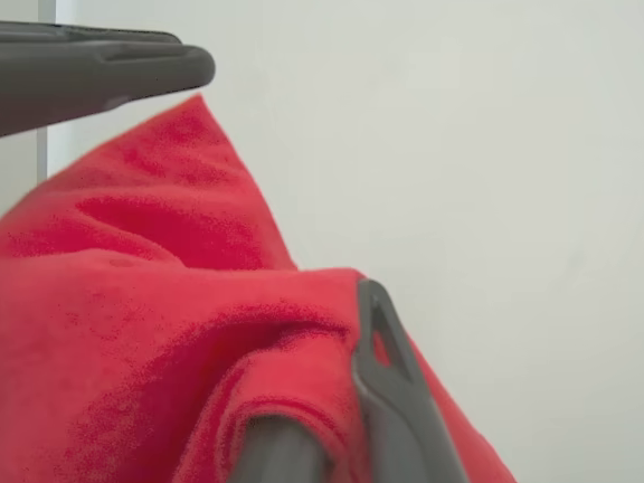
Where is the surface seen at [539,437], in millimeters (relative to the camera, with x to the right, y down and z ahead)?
(244, 220, 574)

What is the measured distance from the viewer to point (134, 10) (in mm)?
860

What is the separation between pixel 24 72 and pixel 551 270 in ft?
1.70

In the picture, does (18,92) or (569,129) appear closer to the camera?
(18,92)

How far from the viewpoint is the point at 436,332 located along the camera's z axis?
63.6 cm

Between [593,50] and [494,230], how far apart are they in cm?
19.9

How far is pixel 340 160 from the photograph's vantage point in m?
0.69

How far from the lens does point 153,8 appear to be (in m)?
0.84

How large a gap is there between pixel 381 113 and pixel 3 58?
1.758 ft

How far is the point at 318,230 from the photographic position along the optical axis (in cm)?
72.2

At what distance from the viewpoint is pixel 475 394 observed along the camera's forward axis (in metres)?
0.61

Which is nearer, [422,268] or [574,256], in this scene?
[574,256]

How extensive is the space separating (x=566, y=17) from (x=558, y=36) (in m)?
0.02

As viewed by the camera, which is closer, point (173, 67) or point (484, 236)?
point (173, 67)

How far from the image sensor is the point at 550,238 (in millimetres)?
547

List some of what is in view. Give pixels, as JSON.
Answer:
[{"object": "red cloth", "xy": [101, 341]}]

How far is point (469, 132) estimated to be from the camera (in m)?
0.59

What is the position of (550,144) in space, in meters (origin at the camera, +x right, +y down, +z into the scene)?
(0.231, -0.099, 0.537)
